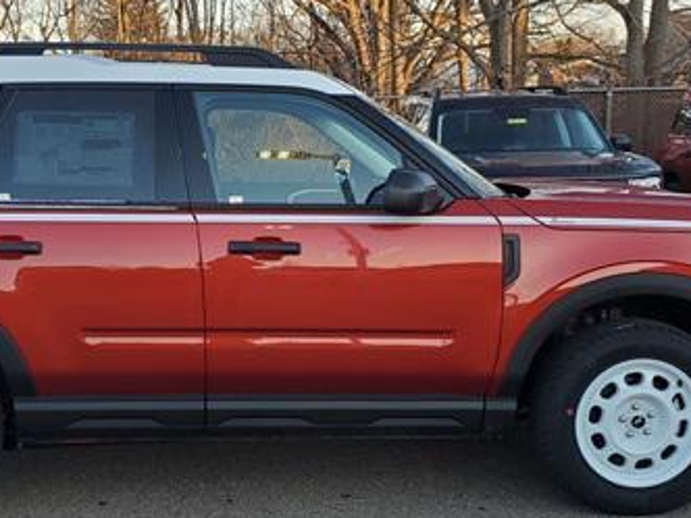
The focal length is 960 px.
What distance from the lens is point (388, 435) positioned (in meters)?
4.06

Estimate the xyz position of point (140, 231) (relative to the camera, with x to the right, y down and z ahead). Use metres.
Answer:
(-0.83, -0.11, 3.80)

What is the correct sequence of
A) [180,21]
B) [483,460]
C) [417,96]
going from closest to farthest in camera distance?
[483,460]
[417,96]
[180,21]

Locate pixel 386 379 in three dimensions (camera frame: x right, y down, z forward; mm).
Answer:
(163, 497, 3984)

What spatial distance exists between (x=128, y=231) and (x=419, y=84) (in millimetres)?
13895

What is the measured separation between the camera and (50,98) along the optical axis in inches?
154

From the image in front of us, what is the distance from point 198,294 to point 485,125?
622cm

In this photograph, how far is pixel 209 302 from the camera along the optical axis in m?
3.85

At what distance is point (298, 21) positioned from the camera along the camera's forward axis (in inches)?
706

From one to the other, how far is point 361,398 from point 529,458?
121 cm

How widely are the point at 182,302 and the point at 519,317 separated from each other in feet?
4.50

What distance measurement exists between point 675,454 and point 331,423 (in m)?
1.43

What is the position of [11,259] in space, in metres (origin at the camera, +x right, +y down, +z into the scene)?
(-1.34, 0.00, 3.74)

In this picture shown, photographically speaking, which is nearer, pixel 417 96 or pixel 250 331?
pixel 250 331

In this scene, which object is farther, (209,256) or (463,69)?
(463,69)

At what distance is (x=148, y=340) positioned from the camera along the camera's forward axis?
3.85 metres

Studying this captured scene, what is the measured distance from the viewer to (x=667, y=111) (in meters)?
16.7

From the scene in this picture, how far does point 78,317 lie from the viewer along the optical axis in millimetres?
3799

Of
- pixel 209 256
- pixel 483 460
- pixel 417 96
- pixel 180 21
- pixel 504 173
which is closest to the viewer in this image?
pixel 209 256

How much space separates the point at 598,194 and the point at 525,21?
43.8 ft

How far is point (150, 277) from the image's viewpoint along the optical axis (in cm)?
380

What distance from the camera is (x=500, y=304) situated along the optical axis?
13.0ft
